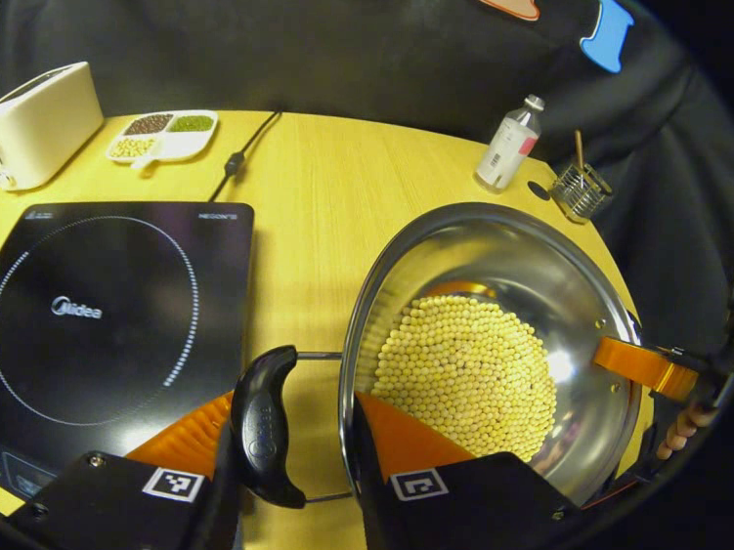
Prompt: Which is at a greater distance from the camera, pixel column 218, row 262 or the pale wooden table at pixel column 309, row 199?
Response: The pale wooden table at pixel column 309, row 199 is farther.

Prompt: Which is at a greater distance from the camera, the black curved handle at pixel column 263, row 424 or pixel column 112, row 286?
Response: Pixel column 112, row 286 is farther.

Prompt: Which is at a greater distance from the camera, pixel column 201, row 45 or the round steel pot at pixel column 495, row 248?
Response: Pixel column 201, row 45 is farther.

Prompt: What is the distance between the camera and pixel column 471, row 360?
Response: I'd estimate 21.6cm.

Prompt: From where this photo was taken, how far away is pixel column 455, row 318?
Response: Pixel column 455, row 318 sits about 23.1cm away.

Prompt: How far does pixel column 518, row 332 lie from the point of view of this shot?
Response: Estimated at 24.4cm.

